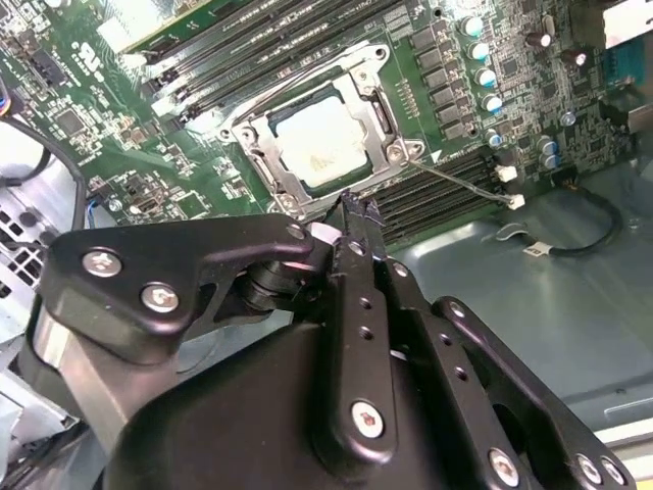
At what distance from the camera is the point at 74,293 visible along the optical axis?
6.4cm

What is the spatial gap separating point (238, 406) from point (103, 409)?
0.072 feet

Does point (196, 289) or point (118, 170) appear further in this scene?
point (118, 170)

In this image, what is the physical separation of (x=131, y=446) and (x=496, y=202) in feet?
0.799

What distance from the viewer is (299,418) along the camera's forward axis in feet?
0.214

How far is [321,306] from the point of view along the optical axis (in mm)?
99

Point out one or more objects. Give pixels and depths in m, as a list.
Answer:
- cpu cover (264, 162): 0.232 m
- thin metal locking lever (474, 188): 0.244 m

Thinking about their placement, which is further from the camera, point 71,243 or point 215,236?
point 215,236

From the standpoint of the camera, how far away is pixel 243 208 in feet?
0.837

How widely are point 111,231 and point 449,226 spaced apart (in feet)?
0.724

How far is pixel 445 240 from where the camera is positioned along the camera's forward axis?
0.265 metres

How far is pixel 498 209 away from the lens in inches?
9.97

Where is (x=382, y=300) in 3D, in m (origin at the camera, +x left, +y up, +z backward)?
(-0.014, -0.014, -0.097)

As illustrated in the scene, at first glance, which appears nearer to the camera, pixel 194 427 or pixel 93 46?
pixel 194 427

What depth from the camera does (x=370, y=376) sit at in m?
0.071

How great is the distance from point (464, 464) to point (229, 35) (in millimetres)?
204

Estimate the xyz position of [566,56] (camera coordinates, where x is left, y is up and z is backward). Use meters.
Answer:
(-0.122, 0.094, -0.202)

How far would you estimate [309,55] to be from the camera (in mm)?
204
